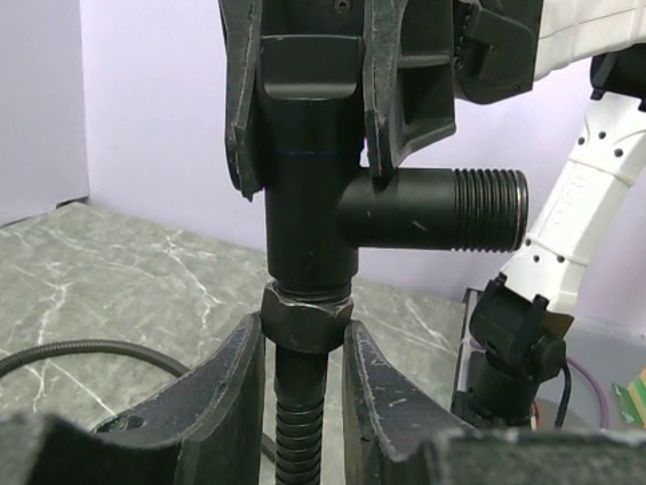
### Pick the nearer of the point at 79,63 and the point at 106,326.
the point at 106,326

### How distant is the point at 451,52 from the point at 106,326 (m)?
0.559 m

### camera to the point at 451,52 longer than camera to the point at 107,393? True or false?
false

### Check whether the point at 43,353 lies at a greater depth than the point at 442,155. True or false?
false

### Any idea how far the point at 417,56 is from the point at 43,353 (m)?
0.535 m

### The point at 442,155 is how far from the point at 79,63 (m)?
0.622 m

